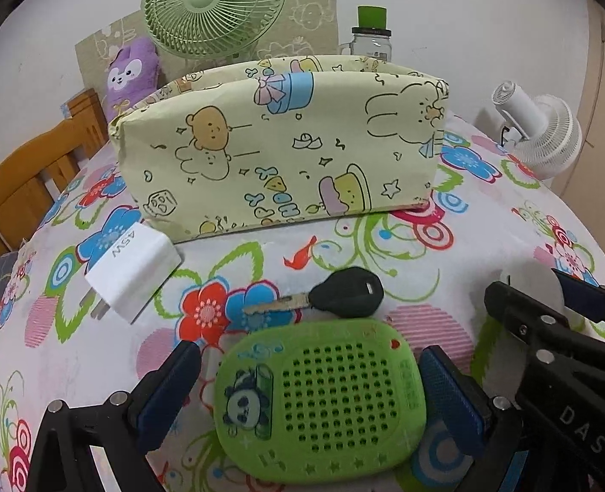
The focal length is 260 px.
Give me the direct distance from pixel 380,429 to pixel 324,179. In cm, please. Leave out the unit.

13.3

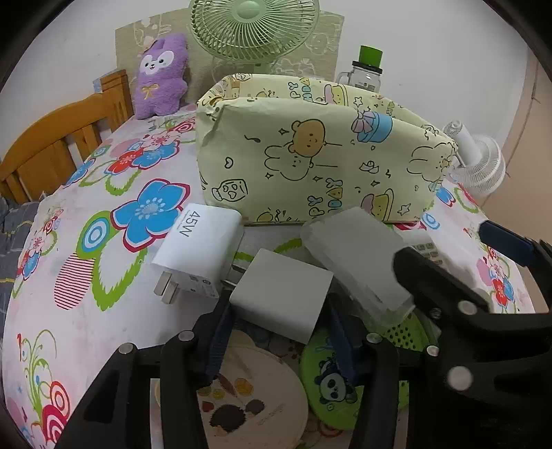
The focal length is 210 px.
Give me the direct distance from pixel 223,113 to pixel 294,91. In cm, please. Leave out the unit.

16.5

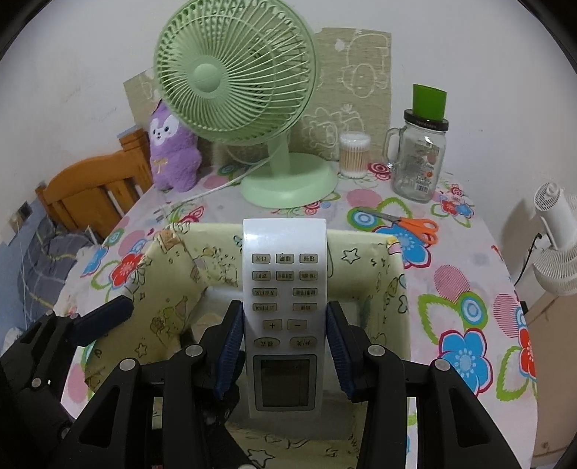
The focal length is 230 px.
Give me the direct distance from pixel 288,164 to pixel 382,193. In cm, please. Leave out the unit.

16.6

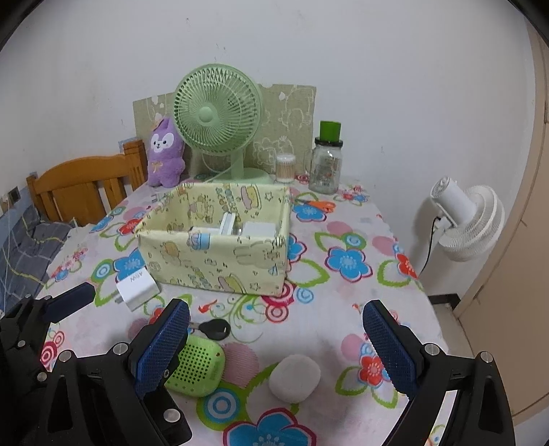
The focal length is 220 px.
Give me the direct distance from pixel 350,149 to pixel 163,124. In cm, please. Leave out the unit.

59.0

